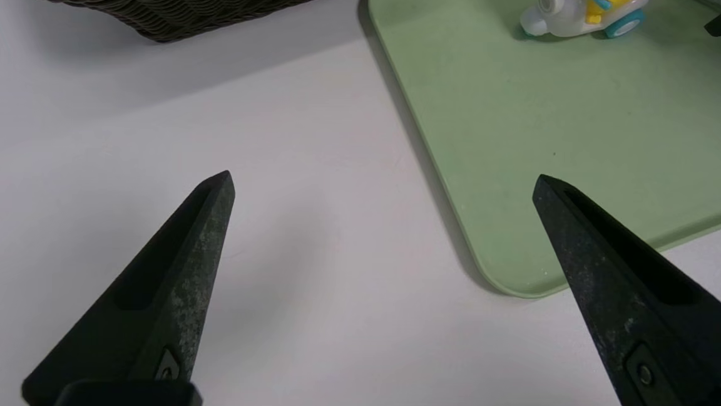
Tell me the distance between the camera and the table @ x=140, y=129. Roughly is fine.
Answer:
Depth: 12 inches.
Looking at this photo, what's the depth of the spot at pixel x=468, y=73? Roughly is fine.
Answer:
Looks like 12 inches.
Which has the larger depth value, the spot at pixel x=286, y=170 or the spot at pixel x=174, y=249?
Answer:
I'd go with the spot at pixel x=286, y=170.
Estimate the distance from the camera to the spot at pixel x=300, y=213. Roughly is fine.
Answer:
Depth: 11 inches.
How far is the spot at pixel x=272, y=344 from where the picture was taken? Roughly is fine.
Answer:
10 inches from the camera.
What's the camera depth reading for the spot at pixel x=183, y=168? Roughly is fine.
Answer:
About 11 inches from the camera.
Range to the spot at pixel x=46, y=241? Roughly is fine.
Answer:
About 11 inches from the camera.
